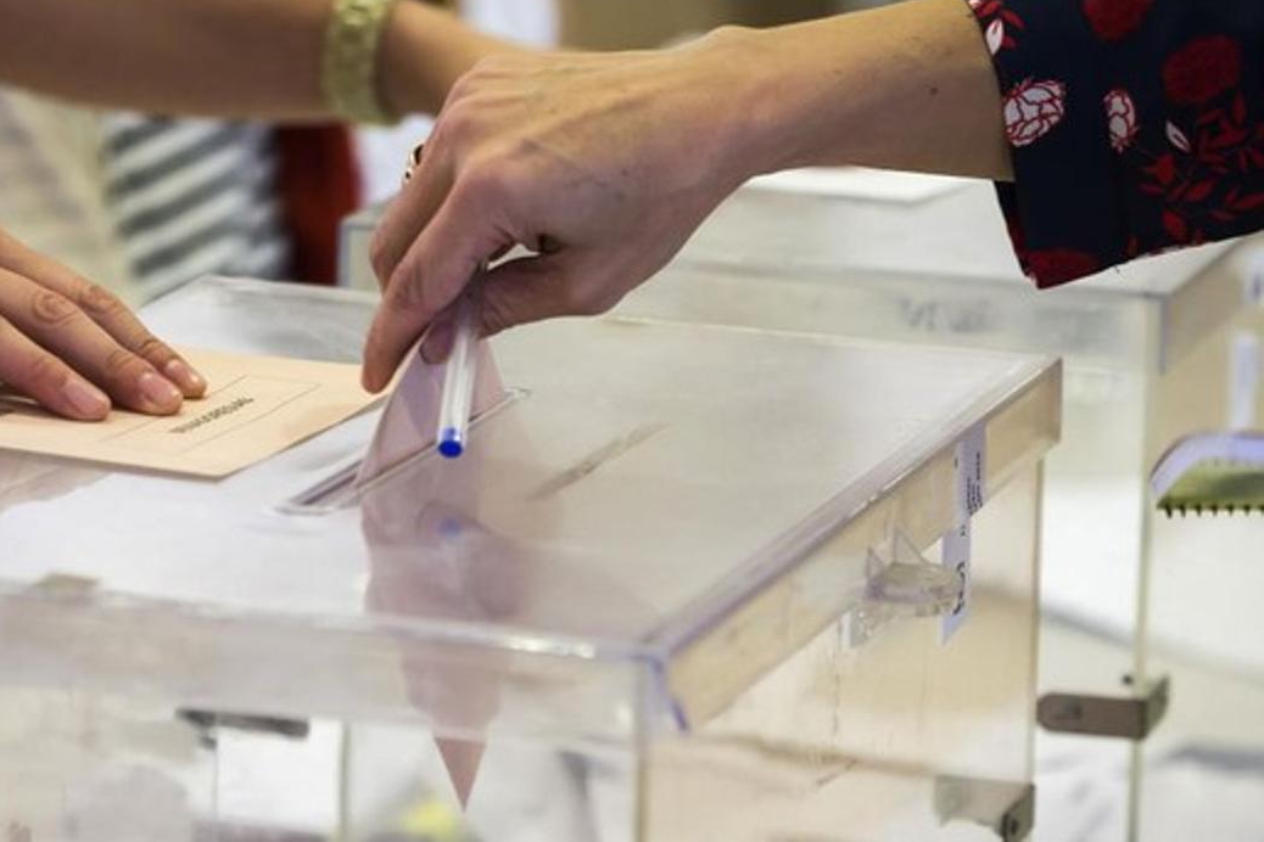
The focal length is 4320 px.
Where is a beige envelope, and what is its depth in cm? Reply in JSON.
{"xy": [184, 437], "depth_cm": 139.5}
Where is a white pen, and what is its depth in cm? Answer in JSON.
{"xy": [459, 381], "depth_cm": 137.3}
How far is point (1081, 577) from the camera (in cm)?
169.1
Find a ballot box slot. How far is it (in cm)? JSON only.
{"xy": [346, 473], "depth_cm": 136.0}
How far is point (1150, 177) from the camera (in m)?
1.422
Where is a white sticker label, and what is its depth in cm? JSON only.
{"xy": [963, 522], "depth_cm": 141.0}
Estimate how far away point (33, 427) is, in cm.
141.0
